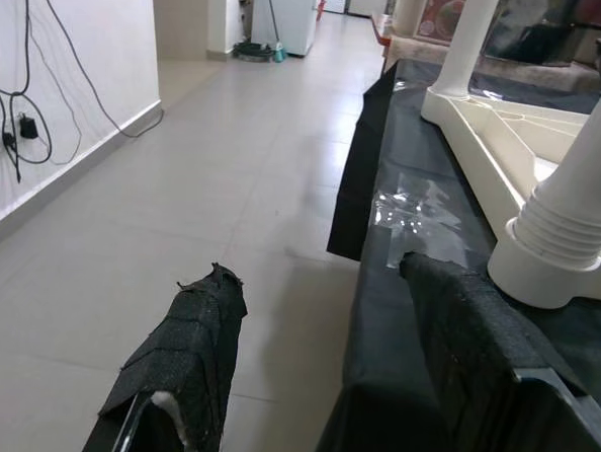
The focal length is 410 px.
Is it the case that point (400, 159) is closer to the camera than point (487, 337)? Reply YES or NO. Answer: NO
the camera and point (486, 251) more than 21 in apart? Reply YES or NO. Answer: NO
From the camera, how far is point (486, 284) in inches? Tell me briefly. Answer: The depth of point (486, 284) is 3.1 in.
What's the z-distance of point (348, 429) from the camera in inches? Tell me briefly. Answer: Seen from the camera, point (348, 429) lies at a depth of 7.1 in.
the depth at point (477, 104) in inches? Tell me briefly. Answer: From where the picture was taken, point (477, 104) is about 19.1 in away.
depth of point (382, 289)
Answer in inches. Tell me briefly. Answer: Point (382, 289) lies at roughly 9.3 in from the camera.
